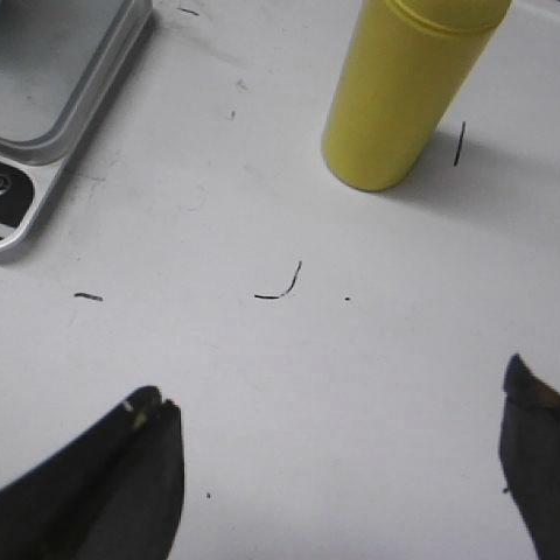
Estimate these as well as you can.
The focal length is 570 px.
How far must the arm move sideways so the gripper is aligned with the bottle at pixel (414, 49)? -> 3.5 cm to the right
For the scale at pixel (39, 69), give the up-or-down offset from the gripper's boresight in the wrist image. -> 6.0 cm up
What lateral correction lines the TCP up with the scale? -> 16.5 cm to the left
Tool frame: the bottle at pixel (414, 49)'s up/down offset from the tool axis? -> 7.1 cm up
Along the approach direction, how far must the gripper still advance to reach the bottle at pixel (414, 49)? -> 18.1 cm
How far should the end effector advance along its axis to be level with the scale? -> 24.2 cm
